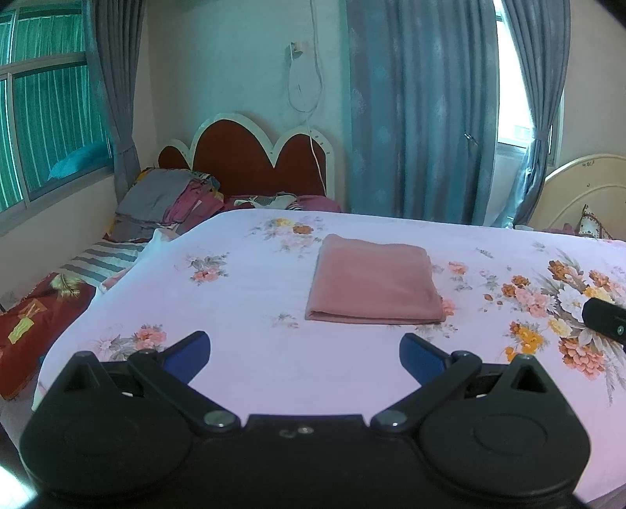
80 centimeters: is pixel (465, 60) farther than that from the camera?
Yep
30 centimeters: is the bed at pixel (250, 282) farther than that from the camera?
Yep
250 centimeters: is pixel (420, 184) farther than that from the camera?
Nope
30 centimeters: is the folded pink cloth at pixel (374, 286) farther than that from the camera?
Yep
